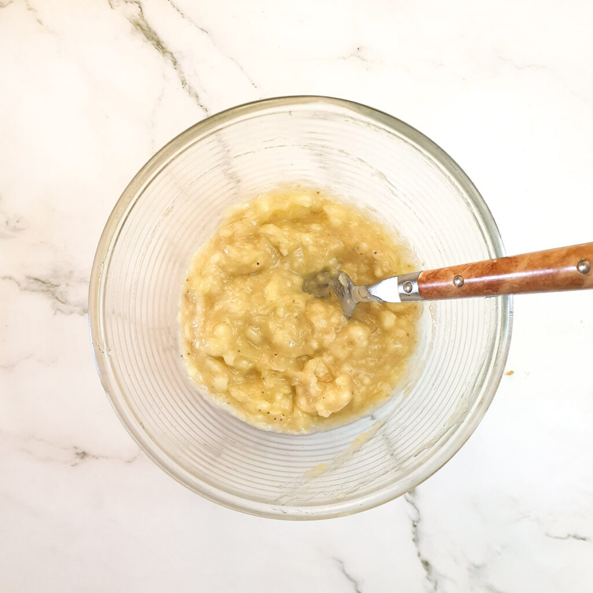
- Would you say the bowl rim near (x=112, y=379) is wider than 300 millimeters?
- No
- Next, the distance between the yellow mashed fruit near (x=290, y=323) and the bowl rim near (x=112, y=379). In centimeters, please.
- Approximately 9.2 centimeters.
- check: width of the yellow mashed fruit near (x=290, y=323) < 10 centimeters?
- No
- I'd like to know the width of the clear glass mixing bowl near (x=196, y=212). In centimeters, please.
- That'd be about 21.4 centimeters.
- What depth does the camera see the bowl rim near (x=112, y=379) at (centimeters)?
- Close to 41.5 centimeters.
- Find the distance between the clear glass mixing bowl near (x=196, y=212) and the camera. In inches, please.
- About 17.7 inches.
